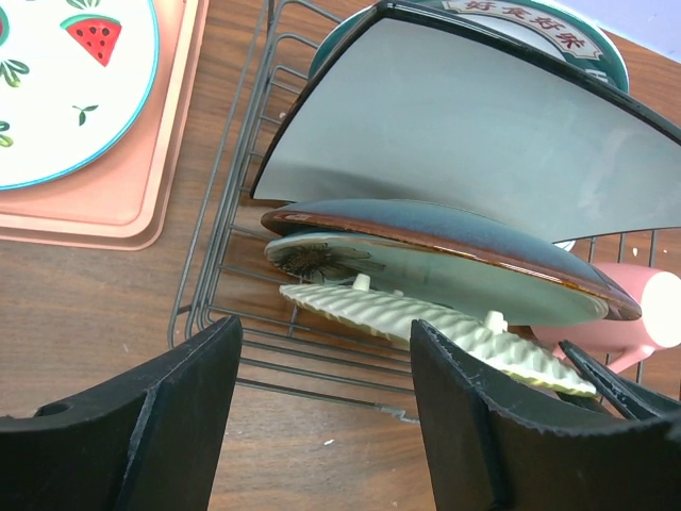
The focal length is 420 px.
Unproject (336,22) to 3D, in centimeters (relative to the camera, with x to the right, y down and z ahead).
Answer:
(-1.0, -21.3, 37.1)

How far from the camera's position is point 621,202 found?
0.218 meters

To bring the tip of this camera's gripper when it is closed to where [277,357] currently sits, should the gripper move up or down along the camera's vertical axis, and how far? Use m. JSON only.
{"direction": "down", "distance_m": 0.053}

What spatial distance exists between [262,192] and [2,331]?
19.1cm

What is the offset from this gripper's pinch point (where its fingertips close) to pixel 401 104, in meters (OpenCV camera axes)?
(0.031, -0.089, 0.024)

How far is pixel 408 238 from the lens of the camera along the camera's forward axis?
0.491 feet

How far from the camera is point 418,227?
0.497 feet

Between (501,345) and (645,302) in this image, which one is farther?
(645,302)

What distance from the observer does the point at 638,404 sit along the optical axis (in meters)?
0.161

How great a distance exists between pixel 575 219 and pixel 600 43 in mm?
98

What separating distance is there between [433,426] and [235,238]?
24.6cm

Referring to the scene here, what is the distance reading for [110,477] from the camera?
64 mm

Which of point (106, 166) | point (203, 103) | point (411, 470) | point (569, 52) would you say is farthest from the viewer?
point (411, 470)

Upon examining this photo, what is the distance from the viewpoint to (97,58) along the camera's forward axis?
270mm

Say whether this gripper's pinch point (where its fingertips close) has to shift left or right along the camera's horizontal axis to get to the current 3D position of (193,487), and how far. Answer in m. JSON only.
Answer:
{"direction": "left", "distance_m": 0.029}

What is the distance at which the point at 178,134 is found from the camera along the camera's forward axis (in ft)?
1.018

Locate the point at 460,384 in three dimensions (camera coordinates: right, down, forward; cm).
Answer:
(2.4, 2.7, 8.8)

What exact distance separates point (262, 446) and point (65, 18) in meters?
0.327

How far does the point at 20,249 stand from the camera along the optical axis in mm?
272

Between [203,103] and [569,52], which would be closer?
[569,52]

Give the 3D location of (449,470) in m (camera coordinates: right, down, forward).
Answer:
(0.024, 0.049, 0.096)

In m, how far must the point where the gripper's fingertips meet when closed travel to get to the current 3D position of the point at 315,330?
0.198

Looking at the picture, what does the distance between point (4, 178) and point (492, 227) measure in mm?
277

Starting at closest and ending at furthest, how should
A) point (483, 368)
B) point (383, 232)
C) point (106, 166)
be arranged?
1. point (483, 368)
2. point (383, 232)
3. point (106, 166)

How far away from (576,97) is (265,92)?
0.845ft

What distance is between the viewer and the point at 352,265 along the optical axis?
0.718 ft
